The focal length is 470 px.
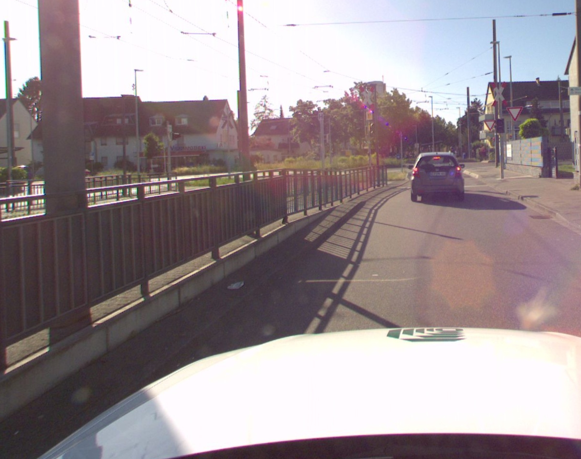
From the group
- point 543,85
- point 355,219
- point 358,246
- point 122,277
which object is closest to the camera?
point 122,277

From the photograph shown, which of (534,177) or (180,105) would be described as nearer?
(534,177)

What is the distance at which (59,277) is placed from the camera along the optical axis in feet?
12.5

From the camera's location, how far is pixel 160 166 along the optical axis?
215ft

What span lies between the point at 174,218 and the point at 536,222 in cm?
729

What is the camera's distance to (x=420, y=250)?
725 centimetres

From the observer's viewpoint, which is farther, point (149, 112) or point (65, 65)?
point (149, 112)

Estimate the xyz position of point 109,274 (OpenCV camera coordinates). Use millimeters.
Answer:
(-1346, 313, 4346)

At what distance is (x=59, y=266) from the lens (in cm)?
380

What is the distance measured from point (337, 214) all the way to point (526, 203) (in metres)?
5.71

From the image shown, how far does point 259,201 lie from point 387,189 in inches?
486

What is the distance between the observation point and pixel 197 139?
7175 cm

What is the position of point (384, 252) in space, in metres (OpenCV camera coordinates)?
(1.46, 0.37, 7.20)

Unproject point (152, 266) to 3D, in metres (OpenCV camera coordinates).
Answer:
(-1.17, 0.30, 4.87)

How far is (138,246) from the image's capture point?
469 centimetres

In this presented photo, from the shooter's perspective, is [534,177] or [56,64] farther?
[534,177]

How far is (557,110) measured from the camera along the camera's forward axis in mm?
57089

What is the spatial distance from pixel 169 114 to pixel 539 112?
53836mm

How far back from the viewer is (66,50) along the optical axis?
3875 millimetres

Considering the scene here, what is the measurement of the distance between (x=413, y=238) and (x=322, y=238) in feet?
5.33

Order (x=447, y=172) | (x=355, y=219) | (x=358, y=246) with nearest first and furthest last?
(x=358, y=246) < (x=355, y=219) < (x=447, y=172)

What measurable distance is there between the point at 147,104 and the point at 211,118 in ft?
37.5

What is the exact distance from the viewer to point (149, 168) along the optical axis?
71774mm
